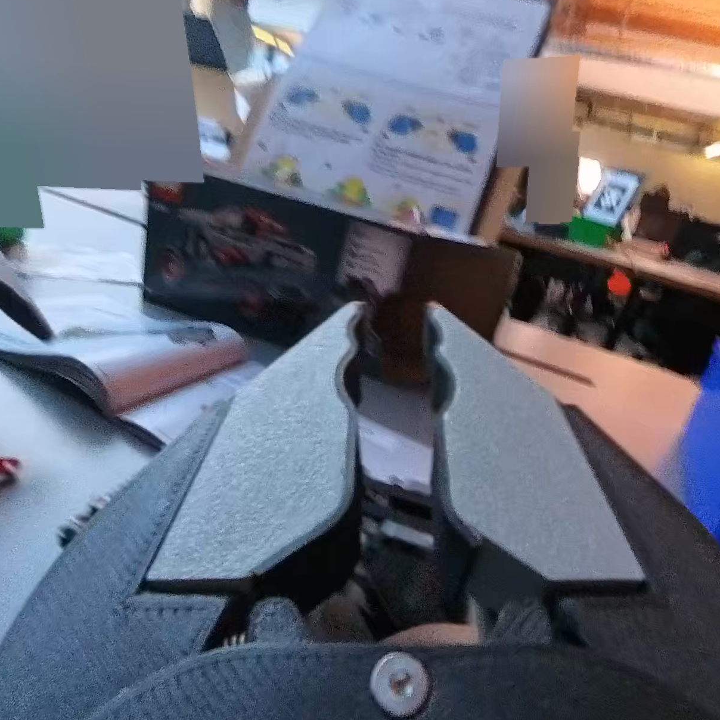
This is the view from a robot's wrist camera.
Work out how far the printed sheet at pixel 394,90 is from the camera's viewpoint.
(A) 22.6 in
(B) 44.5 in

(A)

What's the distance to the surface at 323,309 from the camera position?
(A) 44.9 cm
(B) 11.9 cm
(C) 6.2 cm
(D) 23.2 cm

(A)

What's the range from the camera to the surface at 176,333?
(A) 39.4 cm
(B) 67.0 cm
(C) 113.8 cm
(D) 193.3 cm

(A)

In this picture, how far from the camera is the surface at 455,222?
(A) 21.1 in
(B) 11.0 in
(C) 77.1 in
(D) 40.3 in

(A)

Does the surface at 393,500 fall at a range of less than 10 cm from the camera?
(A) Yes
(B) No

(B)

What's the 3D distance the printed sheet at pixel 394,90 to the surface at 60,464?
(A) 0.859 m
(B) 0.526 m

(B)

